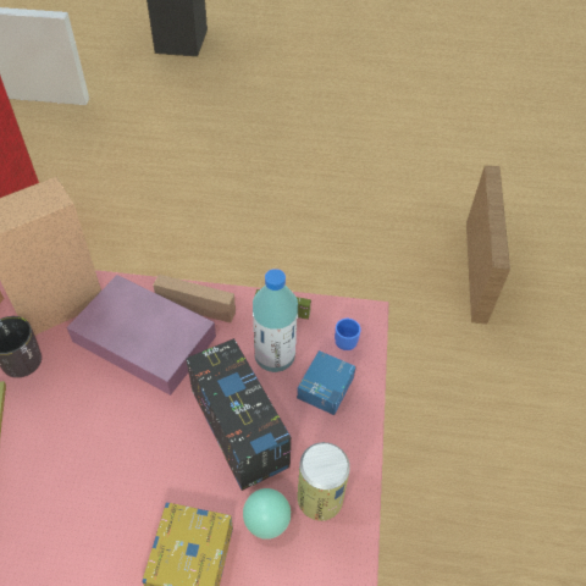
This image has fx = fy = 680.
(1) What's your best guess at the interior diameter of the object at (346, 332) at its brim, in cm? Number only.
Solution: 3.7
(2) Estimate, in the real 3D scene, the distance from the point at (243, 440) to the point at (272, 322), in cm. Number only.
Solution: 18.0
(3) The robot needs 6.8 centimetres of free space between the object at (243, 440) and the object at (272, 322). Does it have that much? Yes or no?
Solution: No
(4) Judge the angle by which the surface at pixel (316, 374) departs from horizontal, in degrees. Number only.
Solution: 0
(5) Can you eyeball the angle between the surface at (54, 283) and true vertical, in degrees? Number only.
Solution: 0
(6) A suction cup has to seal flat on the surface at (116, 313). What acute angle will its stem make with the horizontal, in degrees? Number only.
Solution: 90
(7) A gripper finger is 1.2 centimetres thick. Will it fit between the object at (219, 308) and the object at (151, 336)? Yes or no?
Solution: No
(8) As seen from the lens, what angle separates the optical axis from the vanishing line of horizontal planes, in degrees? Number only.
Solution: 52
